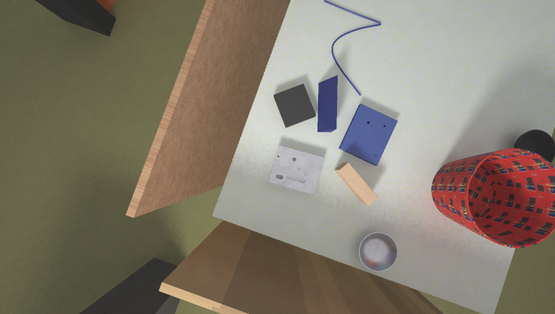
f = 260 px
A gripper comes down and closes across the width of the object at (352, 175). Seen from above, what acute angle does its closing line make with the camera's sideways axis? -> 41 degrees
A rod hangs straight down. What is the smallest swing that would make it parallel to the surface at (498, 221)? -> 8 degrees
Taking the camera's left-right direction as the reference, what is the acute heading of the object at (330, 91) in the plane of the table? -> 88 degrees
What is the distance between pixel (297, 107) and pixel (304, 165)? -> 181 mm
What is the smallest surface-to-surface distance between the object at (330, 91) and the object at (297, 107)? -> 9 mm
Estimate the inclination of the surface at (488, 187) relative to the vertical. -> 90 degrees
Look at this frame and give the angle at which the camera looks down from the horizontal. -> 88 degrees
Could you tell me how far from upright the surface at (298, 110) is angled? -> 90 degrees
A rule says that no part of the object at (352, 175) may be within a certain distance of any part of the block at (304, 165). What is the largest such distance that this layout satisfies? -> 43 mm
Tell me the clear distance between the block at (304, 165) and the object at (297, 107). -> 58 mm
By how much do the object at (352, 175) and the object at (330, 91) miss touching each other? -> 102 mm
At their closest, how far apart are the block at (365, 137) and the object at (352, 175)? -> 35 mm
